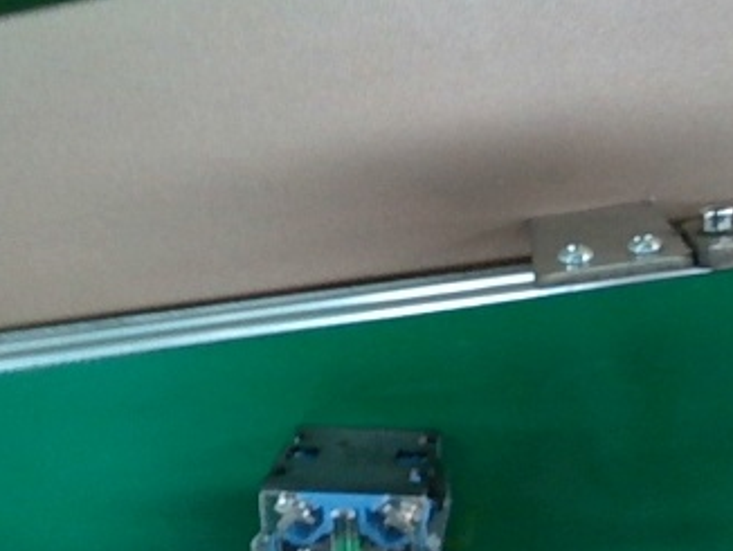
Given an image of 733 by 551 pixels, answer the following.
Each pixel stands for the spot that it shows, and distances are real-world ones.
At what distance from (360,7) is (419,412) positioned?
11.4 centimetres

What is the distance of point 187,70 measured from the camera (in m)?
0.254

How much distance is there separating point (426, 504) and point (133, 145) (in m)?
0.148

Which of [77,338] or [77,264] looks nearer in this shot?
[77,338]

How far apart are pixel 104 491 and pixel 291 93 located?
0.115 meters

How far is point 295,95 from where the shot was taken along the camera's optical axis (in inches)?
9.81

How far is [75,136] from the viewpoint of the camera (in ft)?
0.871

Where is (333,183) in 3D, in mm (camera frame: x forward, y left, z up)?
(254, 8, 26)

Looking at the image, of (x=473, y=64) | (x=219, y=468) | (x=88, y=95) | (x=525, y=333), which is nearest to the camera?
(x=525, y=333)

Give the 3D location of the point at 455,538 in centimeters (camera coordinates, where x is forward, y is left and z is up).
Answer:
(19.5, -2.0, -6.0)

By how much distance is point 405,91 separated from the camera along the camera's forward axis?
9.55 inches

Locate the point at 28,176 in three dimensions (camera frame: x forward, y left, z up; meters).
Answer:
(0.272, 0.096, 0.028)

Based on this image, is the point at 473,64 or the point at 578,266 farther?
the point at 473,64

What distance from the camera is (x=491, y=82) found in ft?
0.778

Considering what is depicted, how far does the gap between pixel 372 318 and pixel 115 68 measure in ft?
0.393

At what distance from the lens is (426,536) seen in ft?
0.541

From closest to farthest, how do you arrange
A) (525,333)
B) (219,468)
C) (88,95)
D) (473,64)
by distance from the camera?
(525,333), (219,468), (473,64), (88,95)

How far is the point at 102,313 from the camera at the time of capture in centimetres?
27.9

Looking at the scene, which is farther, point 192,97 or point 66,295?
point 66,295

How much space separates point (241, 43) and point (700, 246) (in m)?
0.139

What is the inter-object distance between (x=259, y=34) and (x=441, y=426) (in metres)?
0.122

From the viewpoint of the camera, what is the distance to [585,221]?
0.725 ft

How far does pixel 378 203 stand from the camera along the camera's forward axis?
25.2cm
